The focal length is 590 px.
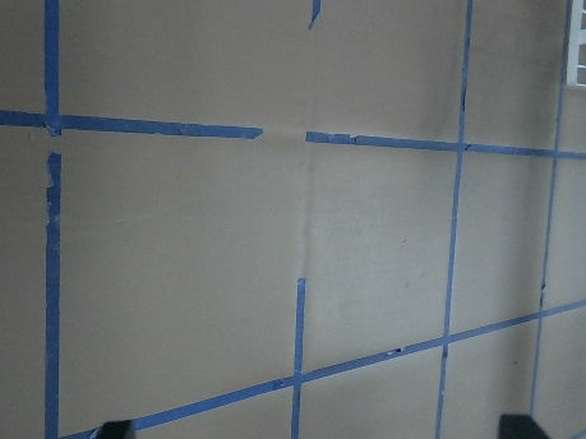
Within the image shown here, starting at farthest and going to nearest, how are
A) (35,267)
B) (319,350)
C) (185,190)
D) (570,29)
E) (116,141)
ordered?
(570,29) → (319,350) → (185,190) → (116,141) → (35,267)

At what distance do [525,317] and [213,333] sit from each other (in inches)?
21.41

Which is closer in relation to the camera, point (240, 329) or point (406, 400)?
point (240, 329)

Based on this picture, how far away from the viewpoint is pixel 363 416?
0.662 metres

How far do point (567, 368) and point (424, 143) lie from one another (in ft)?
1.760

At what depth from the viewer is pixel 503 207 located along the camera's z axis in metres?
0.806

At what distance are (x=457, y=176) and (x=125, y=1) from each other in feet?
1.485

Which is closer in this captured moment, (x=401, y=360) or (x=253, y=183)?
(x=253, y=183)

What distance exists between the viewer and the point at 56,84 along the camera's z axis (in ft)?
1.343

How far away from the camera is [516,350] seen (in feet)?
2.853

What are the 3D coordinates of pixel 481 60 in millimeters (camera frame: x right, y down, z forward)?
(233, -196, 741)

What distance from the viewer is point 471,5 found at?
716 mm

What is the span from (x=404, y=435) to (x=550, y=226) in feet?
1.299

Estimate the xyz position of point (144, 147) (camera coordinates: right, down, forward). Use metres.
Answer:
(-0.116, -0.056, 0.458)

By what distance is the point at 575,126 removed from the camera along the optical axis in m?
0.916

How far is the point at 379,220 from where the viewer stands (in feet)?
2.120

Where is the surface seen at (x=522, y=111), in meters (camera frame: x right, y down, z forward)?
(0.310, -0.146, 0.813)

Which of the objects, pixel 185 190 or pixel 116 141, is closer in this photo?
pixel 116 141

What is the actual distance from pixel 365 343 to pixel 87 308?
32.4cm

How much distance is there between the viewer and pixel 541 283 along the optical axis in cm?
89.7

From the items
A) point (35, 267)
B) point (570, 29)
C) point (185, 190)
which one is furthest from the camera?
point (570, 29)

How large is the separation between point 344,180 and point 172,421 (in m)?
0.282

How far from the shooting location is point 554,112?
0.871 m
